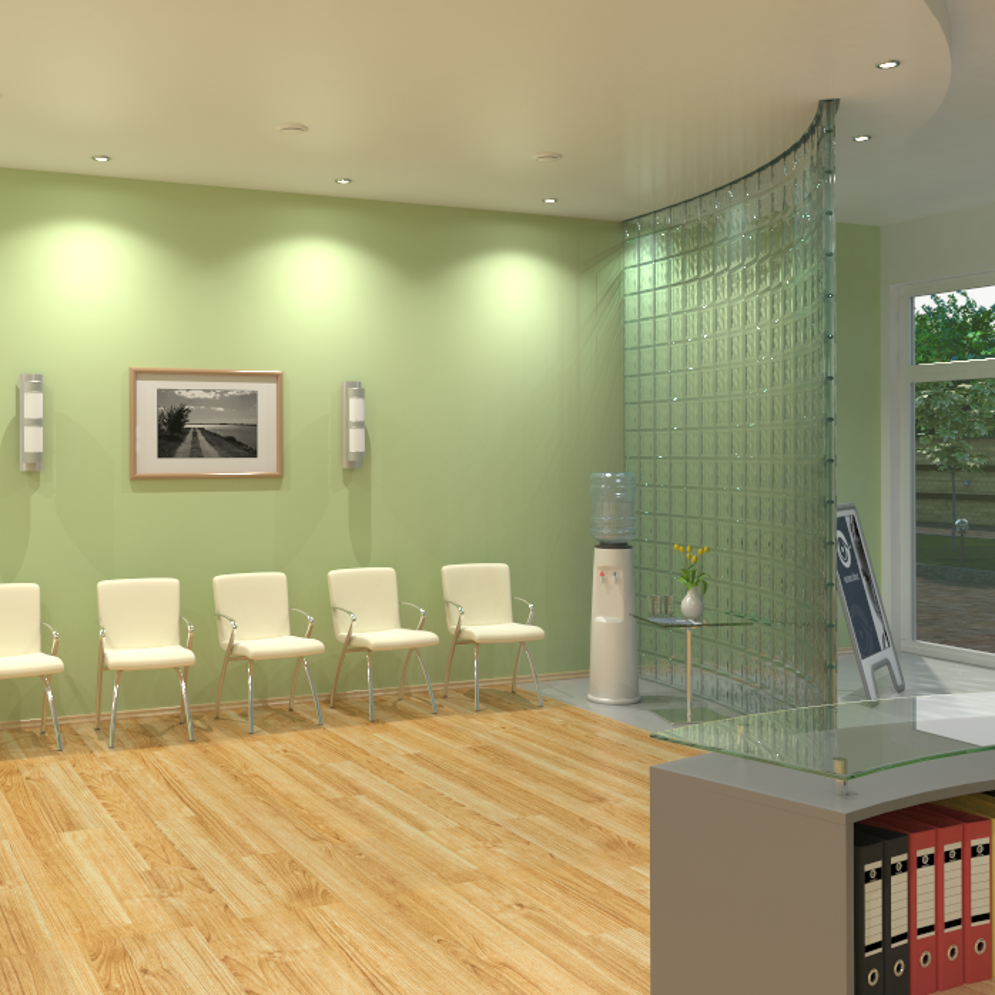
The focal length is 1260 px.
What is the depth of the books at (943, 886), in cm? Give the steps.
Endpoints: (907, 808), (962, 984)
Physical span ~ 33.8 cm
Span in the image = sqrt((962 - 907)**2 + (984 - 808)**2) = 184 px
Depth = focal length * physical span / span in the image = 1260 * 33.8 / 184 = 231.5 cm
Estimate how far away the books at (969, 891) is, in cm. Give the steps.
Endpoints: (931, 803), (988, 979)
Physical span ~ 34.3 cm
Span in the image = sqrt((988 - 931)**2 + (979 - 803)**2) = 185 px
Depth = focal length * physical span / span in the image = 1260 * 34.3 / 185 = 233.6 cm
